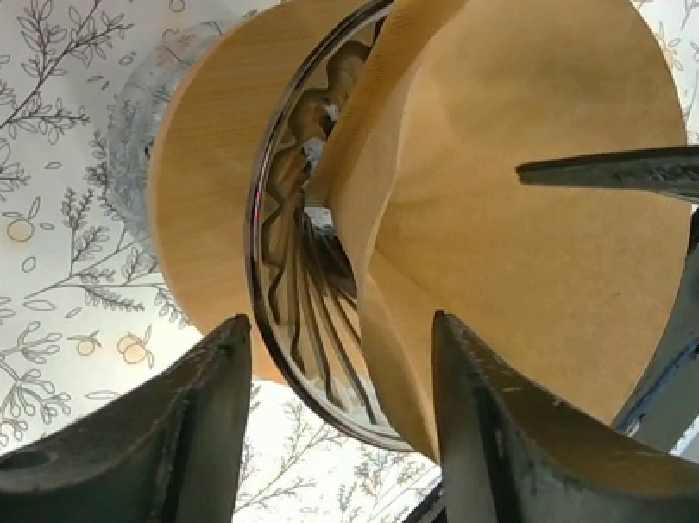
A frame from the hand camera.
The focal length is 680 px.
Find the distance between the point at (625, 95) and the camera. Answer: 0.161 m.
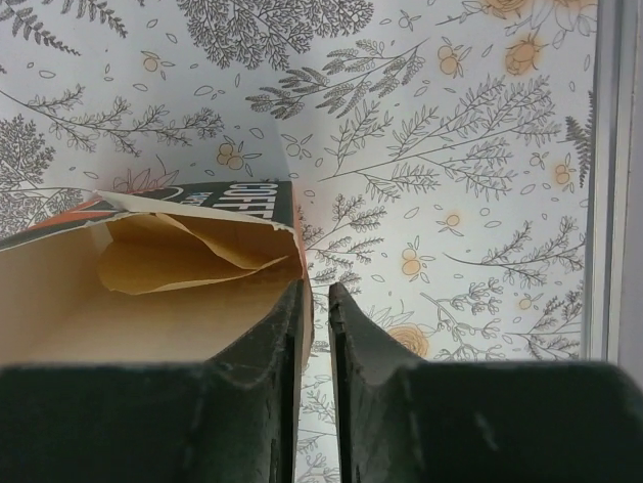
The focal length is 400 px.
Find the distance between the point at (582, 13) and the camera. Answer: 0.238 m.
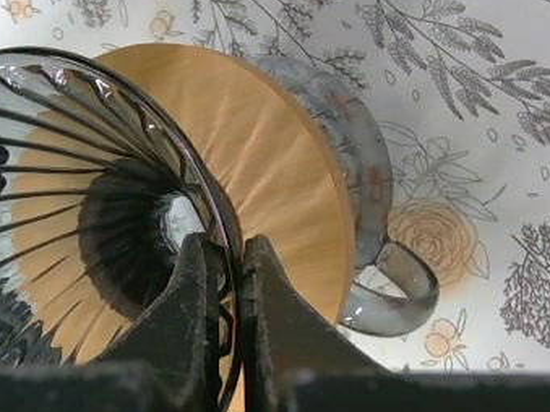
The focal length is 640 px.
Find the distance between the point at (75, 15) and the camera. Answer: 0.318 m.
